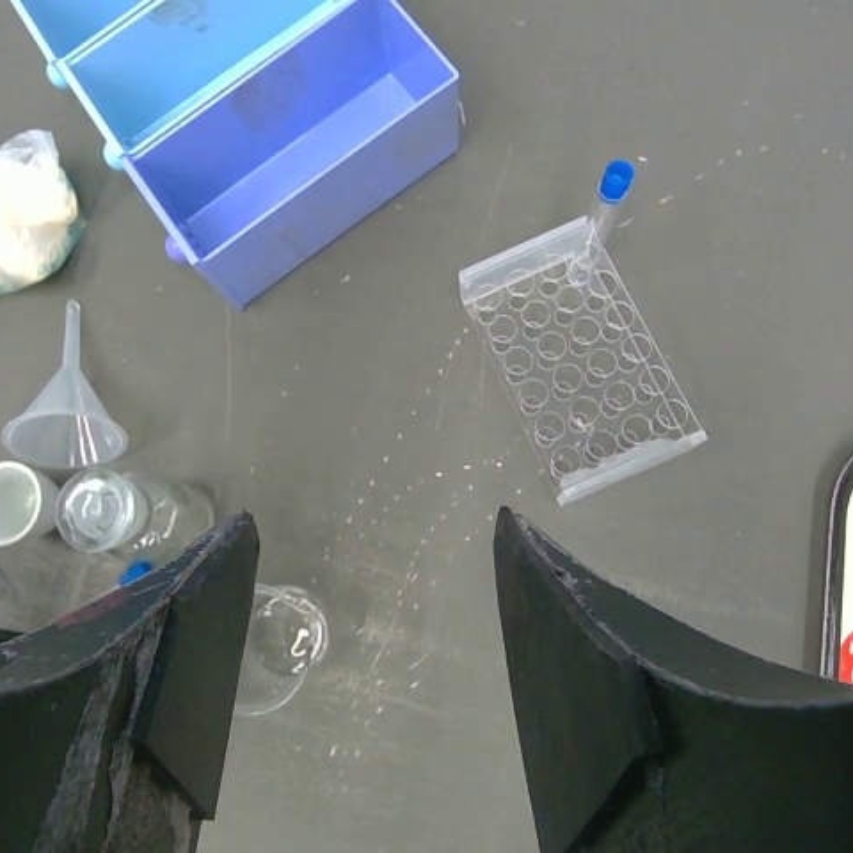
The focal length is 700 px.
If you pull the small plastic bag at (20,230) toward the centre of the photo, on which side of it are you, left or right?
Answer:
right
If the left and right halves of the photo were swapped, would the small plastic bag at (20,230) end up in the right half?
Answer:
yes
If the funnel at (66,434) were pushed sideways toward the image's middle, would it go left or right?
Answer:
right
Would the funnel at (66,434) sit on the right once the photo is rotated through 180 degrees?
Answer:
yes
